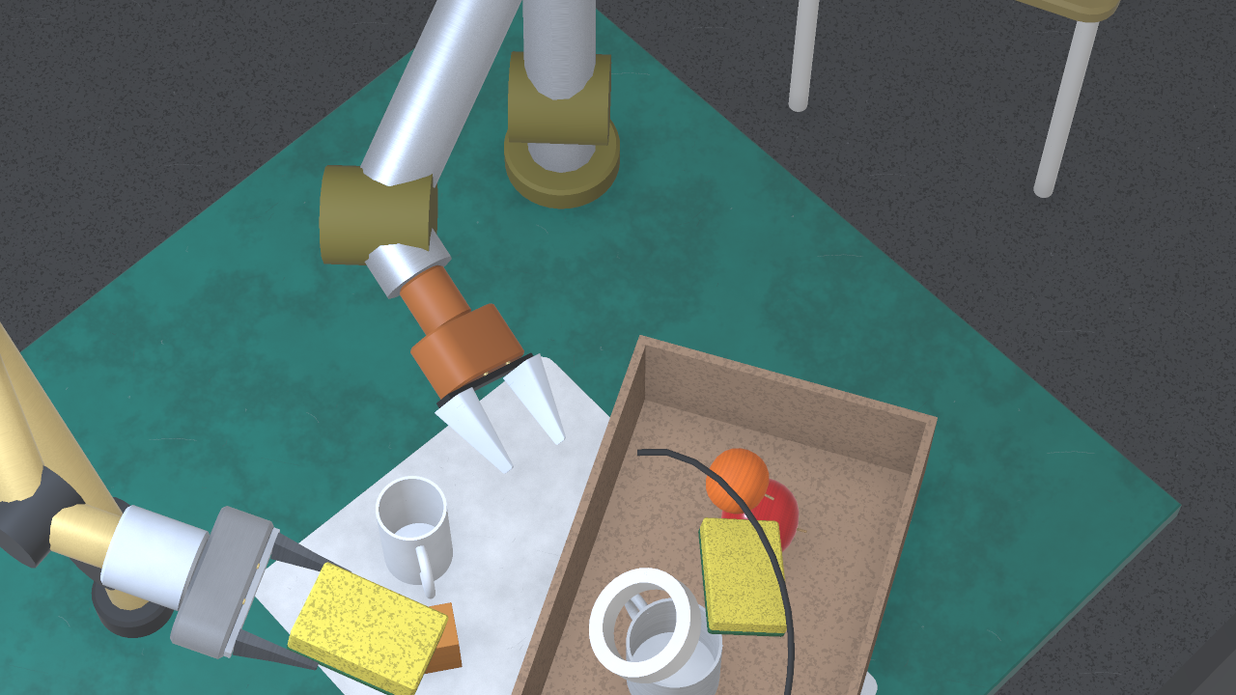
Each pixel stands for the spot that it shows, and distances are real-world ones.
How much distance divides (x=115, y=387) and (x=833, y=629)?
76.9cm

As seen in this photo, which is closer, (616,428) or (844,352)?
(616,428)

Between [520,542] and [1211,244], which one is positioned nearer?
[520,542]

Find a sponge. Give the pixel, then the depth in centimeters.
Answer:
(367, 631), 215.2 centimeters

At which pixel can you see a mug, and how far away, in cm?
(414, 531), 259.5 cm

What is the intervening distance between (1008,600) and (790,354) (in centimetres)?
34.1

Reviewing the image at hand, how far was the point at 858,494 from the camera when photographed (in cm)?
261.5

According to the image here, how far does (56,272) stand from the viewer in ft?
12.258

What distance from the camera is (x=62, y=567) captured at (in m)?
2.582

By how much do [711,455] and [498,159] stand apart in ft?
1.366

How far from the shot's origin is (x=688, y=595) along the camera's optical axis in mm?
2421

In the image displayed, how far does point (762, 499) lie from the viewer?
2.524 metres

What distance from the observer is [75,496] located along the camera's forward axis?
2.149 metres

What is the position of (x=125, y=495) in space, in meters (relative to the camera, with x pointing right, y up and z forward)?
(-0.491, -0.148, 2.619)

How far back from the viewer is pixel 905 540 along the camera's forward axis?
2594mm

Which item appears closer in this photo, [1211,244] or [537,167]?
[537,167]

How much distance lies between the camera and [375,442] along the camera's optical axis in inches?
104.21

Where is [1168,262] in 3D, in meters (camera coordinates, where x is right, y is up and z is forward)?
(0.784, 0.122, 3.743)

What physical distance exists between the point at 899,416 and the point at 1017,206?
132.4 cm
